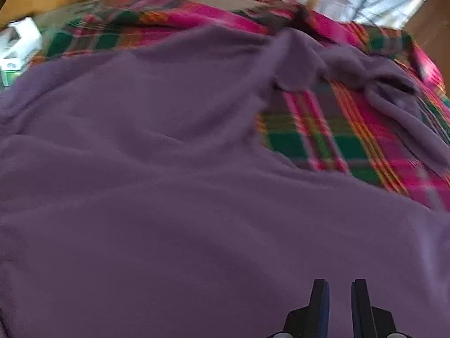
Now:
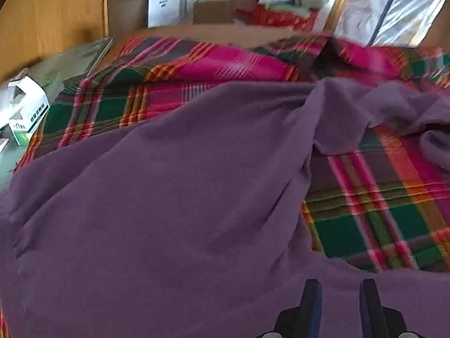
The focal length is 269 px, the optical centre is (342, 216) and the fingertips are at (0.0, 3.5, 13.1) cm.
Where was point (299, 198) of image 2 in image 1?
[255, 110]
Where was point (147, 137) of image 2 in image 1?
[138, 56]
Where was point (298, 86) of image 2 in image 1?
[268, 38]
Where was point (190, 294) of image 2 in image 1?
[152, 163]
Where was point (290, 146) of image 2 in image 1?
[253, 75]
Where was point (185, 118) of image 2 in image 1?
[170, 48]
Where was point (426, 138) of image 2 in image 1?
[373, 89]
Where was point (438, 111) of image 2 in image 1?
[387, 68]
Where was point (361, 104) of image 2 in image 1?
[317, 53]
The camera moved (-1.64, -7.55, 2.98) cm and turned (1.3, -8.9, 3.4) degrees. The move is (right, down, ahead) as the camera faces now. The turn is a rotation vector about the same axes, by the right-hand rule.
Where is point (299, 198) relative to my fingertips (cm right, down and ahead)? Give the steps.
In image 1: (255, 110)
Lens distortion: too large to triangulate
Estimated depth ≈ 21.0 cm
Right of the camera = (x - centre x) * depth / focal length = (299 - 342) * 21.0 / 269 = -3.4 cm
Down from the camera = (y - centre y) * depth / focal length = (198 - 216) * 21.0 / 269 = -1.4 cm
Offset = (right, down, depth) - fingertips = (-3.4, -1.4, 21.0) - (0.0, 3.5, 13.1) = (-3.4, -4.9, 7.9) cm
Would the fingertips close on that exact spot? no
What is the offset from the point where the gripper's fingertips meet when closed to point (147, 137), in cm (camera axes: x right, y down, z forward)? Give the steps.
In image 1: (138, 56)
Lens distortion: too large to triangulate
Estimated depth ≈ 17.4 cm
Right of the camera ≈ -16.4 cm
Down from the camera ≈ -6.7 cm
Offset = (right, down, depth) - fingertips = (-16.4, -6.7, 17.4) - (0.0, 3.5, 13.1) = (-16.4, -10.2, 4.3) cm
Would the fingertips close on that exact spot? no
